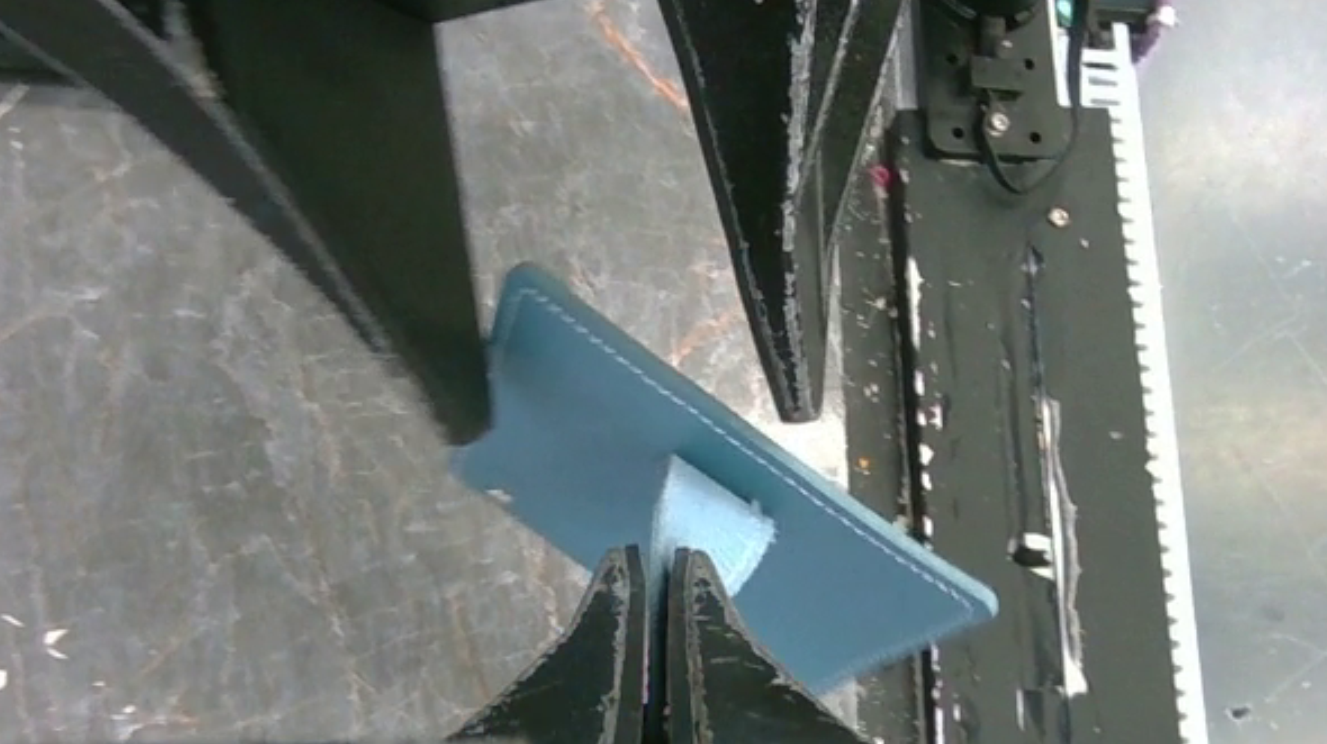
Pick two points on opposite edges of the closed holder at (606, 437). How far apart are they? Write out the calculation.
Real size: about 9.6 cm
Edges: (489, 365), (895, 655)
Apparent size = sqrt((895 - 489)^2 + (655 - 365)^2) = 499 px
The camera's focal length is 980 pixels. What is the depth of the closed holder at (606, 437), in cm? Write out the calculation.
Distance = focal length * real size / apparent size = 980 * 9.6 / 499 = 18.9 cm
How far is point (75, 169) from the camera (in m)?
0.423
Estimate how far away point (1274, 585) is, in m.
0.456
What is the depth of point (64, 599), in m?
0.390
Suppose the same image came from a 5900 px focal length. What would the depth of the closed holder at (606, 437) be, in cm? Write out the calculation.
Distance = focal length * real size / apparent size = 5900 * 9.6 / 499 = 113.5 cm
